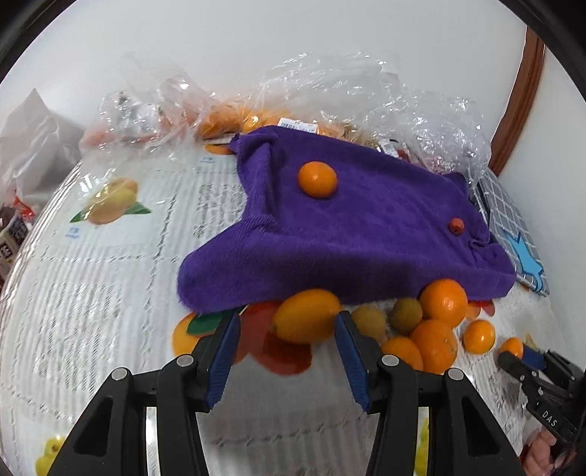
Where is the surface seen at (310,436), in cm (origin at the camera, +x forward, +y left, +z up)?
(9.0, -1.0, -10.5)

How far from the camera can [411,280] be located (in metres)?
0.158

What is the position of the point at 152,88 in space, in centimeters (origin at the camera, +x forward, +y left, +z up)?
(20.5, 17.1, 19.3)

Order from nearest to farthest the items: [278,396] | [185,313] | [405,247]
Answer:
1. [278,396]
2. [185,313]
3. [405,247]

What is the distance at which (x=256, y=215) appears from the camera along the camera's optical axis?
0.146m

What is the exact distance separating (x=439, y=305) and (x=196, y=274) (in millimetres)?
167

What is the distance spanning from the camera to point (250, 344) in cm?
12.2

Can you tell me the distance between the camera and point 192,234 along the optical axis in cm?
17.0

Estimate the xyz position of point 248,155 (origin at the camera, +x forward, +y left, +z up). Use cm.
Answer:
(21.9, 4.4, 8.3)

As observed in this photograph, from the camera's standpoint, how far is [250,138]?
21.6 cm

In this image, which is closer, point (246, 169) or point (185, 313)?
point (185, 313)

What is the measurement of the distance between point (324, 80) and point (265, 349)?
15.59 inches

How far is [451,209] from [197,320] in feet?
1.256

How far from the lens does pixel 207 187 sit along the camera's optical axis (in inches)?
8.56

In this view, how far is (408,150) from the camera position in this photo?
0.343m

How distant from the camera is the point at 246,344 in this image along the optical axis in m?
0.122

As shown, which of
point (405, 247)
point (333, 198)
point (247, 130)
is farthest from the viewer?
point (247, 130)

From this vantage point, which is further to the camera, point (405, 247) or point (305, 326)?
point (405, 247)

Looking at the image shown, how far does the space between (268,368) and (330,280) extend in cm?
6.7

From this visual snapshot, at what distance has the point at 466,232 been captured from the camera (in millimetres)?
275

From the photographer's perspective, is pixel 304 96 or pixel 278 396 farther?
pixel 304 96

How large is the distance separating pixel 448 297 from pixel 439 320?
2.0 cm

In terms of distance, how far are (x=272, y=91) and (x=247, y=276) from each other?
0.312 metres
